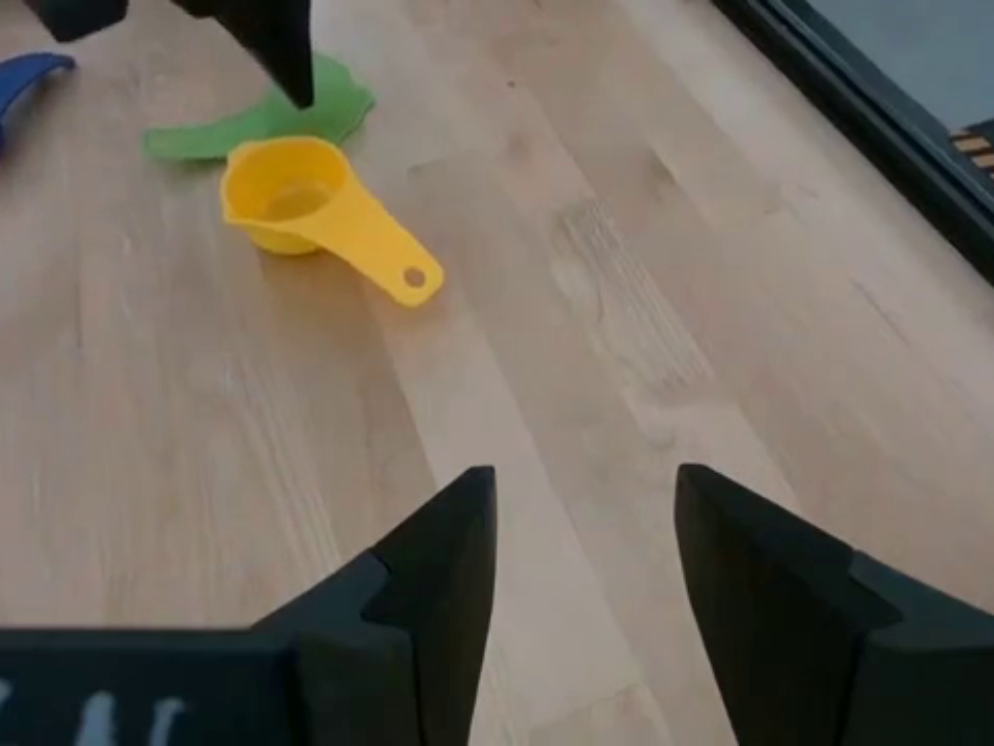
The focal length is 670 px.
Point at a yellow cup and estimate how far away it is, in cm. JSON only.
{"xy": [297, 199], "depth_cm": 35.1}
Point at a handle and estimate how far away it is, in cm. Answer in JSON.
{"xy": [3, 81], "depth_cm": 41.4}
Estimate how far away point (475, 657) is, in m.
0.086
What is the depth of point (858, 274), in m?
0.345
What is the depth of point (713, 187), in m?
0.380
